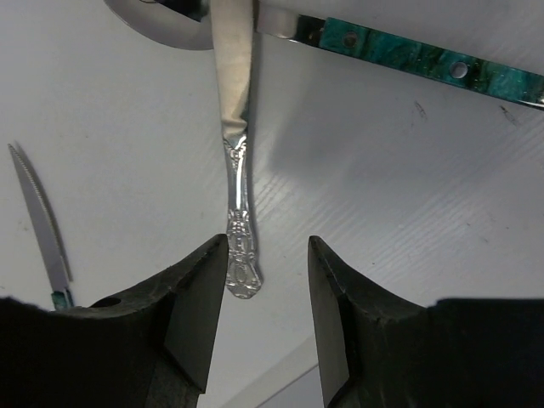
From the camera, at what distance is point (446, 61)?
0.136 meters

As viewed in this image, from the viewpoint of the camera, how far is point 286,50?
6.15 inches

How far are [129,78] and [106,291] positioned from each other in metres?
0.162

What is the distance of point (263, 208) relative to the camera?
194 mm

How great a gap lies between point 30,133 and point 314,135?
179 millimetres

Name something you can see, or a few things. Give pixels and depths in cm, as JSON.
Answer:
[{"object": "silver handle", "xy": [240, 221], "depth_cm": 19.9}]

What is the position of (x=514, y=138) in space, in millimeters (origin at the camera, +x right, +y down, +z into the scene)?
(107, -29, 151)

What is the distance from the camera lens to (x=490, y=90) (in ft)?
0.451

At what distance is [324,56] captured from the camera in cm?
15.4

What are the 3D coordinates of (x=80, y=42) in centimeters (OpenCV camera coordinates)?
(-10.7, -8.5, 17.6)

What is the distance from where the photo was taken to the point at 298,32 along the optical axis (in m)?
0.148

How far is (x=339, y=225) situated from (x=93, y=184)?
0.158 metres

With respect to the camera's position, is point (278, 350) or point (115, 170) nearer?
point (115, 170)

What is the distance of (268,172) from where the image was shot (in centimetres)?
18.4

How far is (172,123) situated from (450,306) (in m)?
0.177

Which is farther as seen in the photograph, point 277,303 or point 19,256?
point 19,256

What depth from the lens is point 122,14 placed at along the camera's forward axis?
0.142m

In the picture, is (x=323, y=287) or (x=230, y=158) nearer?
(x=323, y=287)
